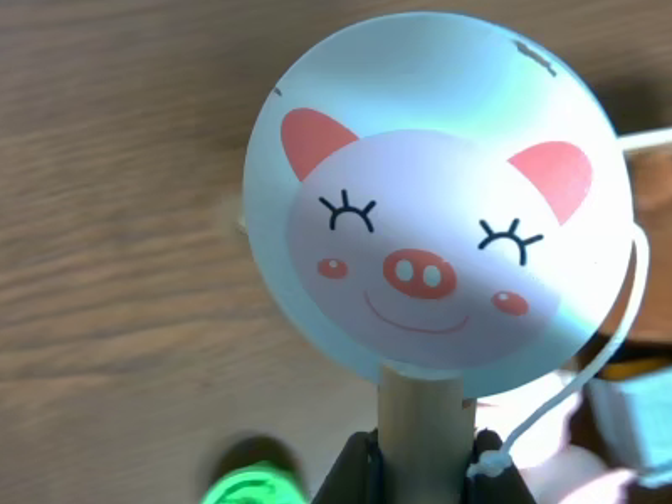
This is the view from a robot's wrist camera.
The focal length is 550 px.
For this image, determine the depth of point [333, 444]. Answer in inches. Return JSON.
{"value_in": 11.3}

the depth at point [153, 276] (inches)? Return JSON.
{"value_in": 12.0}

For this photo, is point [0, 78] or point [358, 145] closer to the camera? Return JSON.
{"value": "point [358, 145]"}

I need to know which is nearer the camera, point [113, 237] or point [614, 498]. Return JSON.
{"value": "point [614, 498]"}

